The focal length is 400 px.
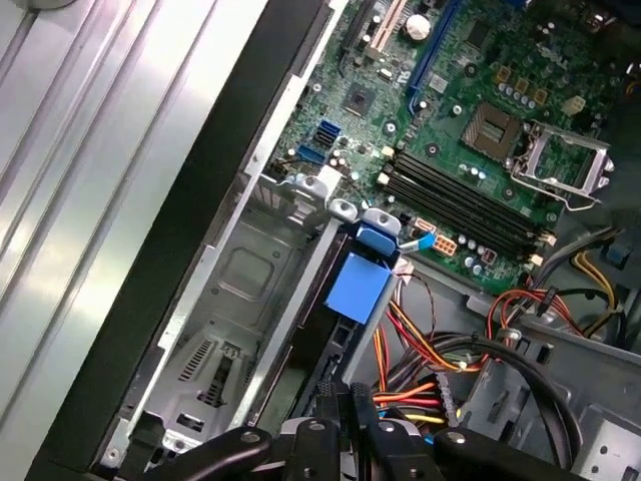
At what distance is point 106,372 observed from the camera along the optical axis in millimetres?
146

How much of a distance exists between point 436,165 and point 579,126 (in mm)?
133

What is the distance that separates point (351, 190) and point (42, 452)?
24.3cm

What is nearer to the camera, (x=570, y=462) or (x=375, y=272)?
(x=375, y=272)

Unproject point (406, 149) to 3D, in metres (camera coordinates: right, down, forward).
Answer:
(0.068, -0.076, 0.315)

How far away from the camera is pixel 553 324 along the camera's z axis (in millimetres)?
297

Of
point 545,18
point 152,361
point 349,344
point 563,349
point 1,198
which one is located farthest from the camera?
point 545,18

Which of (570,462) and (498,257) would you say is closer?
(570,462)

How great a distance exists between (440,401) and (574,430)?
0.365 feet

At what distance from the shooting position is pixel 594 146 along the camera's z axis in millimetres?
314

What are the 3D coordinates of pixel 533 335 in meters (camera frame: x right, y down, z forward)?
(0.161, 0.068, 0.298)

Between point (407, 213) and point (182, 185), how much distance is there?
0.207m

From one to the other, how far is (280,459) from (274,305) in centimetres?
22.3

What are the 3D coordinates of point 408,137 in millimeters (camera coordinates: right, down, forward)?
(70, -87, 317)

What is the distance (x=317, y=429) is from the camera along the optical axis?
0.354 ft

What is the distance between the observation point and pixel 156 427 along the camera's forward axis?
158 mm

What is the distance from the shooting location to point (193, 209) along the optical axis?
0.491ft

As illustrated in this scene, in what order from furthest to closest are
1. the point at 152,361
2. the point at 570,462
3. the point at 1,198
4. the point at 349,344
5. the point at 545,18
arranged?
the point at 545,18, the point at 1,198, the point at 570,462, the point at 349,344, the point at 152,361

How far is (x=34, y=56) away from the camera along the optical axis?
0.304 metres

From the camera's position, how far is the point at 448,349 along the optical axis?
28.8 centimetres

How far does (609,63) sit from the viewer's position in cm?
33.5

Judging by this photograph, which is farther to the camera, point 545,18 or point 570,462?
point 545,18

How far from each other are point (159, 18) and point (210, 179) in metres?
0.244
